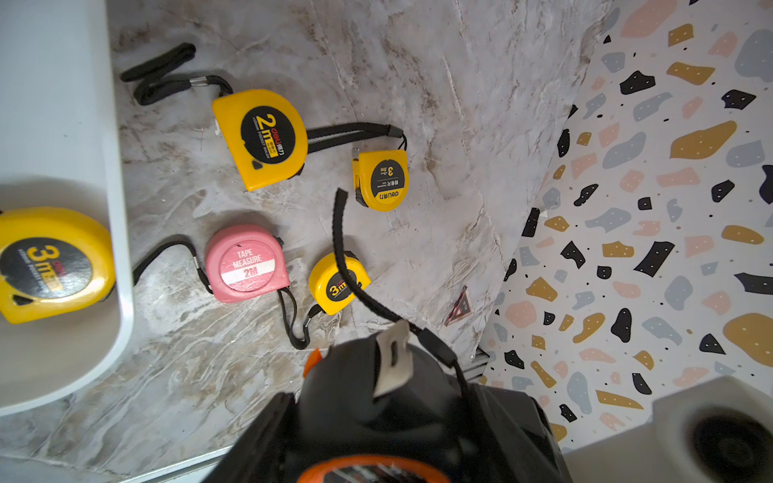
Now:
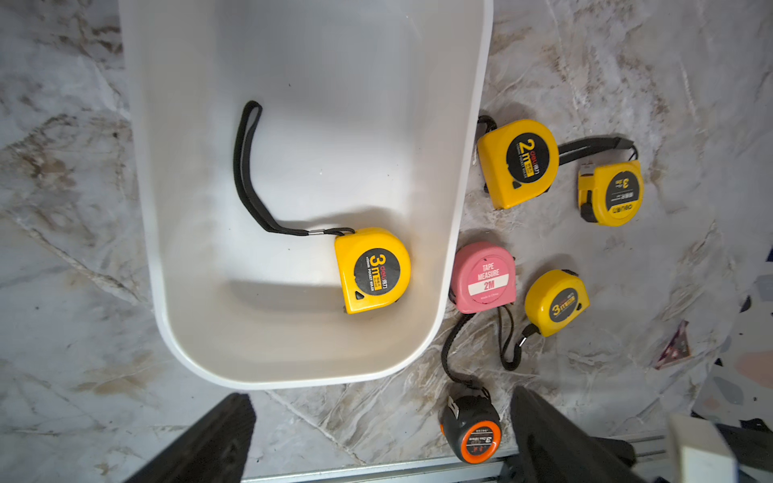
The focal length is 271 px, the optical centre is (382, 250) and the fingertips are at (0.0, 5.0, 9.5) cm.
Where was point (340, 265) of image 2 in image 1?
out of view
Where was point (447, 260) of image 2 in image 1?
[115, 247]
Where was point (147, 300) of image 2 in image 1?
out of view
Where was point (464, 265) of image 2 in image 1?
[212, 252]
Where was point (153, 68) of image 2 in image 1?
out of view
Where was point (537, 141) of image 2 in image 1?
[279, 118]
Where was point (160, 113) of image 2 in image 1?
out of view
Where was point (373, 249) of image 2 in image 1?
[30, 239]
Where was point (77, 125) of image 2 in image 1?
out of view
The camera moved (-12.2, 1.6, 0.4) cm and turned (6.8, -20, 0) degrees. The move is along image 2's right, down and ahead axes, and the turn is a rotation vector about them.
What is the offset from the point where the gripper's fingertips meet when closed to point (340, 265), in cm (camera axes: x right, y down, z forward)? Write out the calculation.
Match in image 1: out of view, so can't triangulate
Depth by eye ≈ 19.6 cm
Right of the camera = (x - centre x) × depth / focal length = (340 - 382) × 19.6 / 271 = -3.0 cm
Down from the camera = (y - centre y) × depth / focal length = (265 - 250) × 19.6 / 271 = 1.1 cm
Offset = (right, down, depth) - fingertips = (-3.0, 1.1, 19.6) - (0.0, 5.0, 9.5) = (-3.0, -3.9, 10.1) cm
Would the fingertips close on that exact spot? no
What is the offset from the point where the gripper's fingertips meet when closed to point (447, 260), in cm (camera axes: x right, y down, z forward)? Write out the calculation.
Match in image 1: (115, 247)
Lens distortion: small
Corrected for the turn = (115, 247) rotated by (-6.8, 20, 0) degrees = (257, 277)
Disparity in x = 257 - 447 = -190 px
Pixels from centre = 257 - 382 = -125 px
Depth = (focal length × move right - pixels from centre × move ahead) / disparity = (271 × (-12.2) - (-125) × 0.4) / (-190) = (-3306.2 - (-50)) / (-190) = -3256.2 / (-190) = 17.1 cm
Right of the camera = (x - centre x) × depth / focal length = (447 - 382) × 17.1 / 271 = 4.1 cm
Down from the camera = (y - centre y) × depth / focal length = (260 - 250) × 17.1 / 271 = 0.6 cm
Offset = (right, down, depth) - fingertips = (4.1, 0.6, 17.1) - (0.0, 5.0, 9.5) = (4.1, -4.4, 7.6) cm
Would the fingertips close on that exact spot? no
